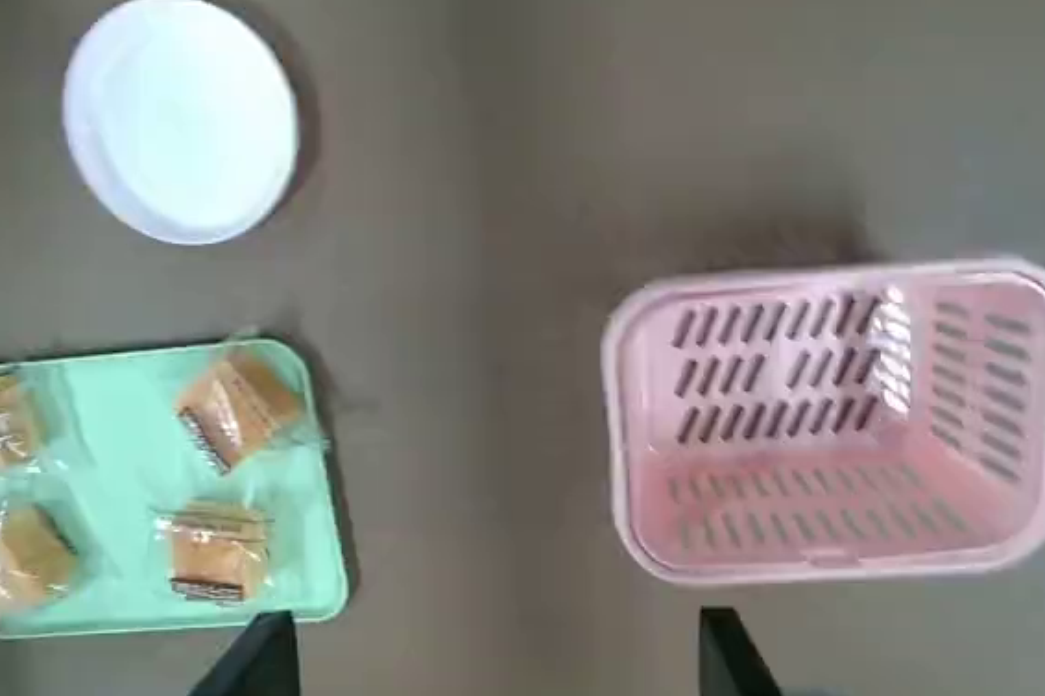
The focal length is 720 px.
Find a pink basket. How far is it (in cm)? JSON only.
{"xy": [822, 425], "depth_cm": 58.7}
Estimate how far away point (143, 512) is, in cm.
65.3
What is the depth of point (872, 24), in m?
0.515
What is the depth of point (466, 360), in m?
0.599
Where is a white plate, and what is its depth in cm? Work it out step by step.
Pixel: (181, 122)
Opposite edges: (63, 120), (296, 120)
Span in pixels = 296 − 63 = 233 px
Actual span ≈ 18.8 cm
Distance = focal length × actual span / span in pixels = 720 × 18.8 / 233 = 58.1 cm
